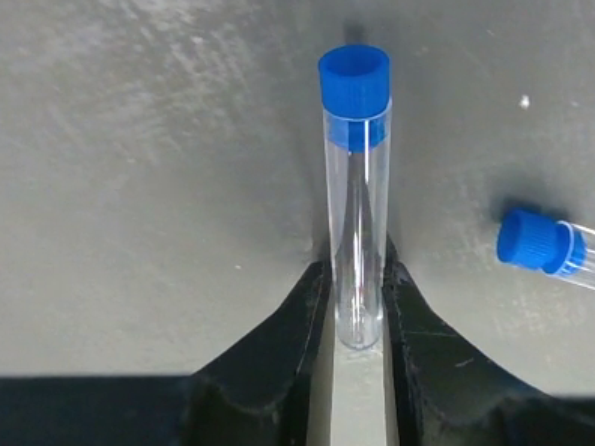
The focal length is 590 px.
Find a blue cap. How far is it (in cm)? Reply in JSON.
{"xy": [532, 239], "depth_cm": 12.8}
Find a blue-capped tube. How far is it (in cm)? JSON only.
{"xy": [585, 257], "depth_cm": 14.3}
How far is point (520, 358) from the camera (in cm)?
17.1
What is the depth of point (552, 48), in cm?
11.0
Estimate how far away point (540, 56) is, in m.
0.111
